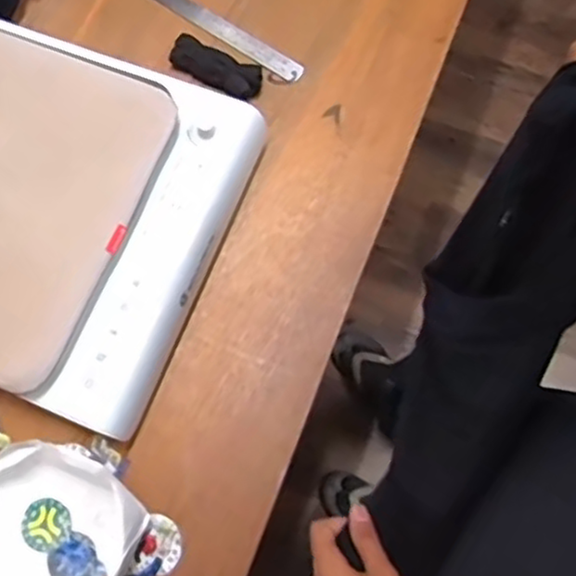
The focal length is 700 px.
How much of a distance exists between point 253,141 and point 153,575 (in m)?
0.516

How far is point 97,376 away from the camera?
0.747 metres

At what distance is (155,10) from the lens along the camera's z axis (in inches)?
37.88

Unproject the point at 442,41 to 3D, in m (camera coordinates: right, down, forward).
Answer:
(0.214, -0.343, 0.980)

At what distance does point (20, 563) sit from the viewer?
74.2 centimetres

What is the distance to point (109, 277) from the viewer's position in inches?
30.09

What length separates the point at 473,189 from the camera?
5.832 feet

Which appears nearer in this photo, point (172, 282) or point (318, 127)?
point (172, 282)

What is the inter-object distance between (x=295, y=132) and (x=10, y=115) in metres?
0.362

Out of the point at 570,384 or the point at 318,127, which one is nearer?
the point at 318,127

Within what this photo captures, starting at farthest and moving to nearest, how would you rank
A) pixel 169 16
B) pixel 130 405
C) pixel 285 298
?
pixel 169 16 > pixel 285 298 > pixel 130 405

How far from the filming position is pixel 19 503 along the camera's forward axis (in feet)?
2.522

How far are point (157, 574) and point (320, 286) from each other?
38.1 cm

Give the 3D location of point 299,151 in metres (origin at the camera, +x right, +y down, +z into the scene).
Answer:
(0.014, -0.180, 0.920)

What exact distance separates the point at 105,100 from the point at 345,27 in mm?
383

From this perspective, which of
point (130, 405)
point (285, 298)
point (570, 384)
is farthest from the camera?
point (570, 384)

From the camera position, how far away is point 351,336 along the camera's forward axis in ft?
5.380

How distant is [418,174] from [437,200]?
0.078 m

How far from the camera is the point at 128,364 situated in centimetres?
76.3

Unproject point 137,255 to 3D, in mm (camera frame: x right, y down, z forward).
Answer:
(-171, -37, 780)

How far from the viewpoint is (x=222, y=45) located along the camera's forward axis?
3.092 ft

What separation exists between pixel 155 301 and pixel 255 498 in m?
0.256

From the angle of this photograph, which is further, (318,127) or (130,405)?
(318,127)
